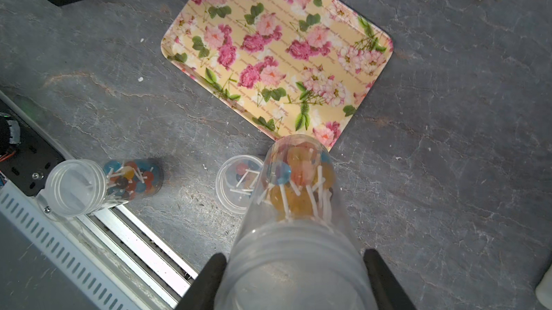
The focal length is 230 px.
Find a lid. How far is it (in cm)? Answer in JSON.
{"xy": [74, 192], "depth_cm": 23.9}
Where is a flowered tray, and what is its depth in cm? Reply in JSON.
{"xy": [271, 43], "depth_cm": 35.8}
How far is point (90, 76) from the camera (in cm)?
37.2
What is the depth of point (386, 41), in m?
0.346
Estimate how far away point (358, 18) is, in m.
0.347
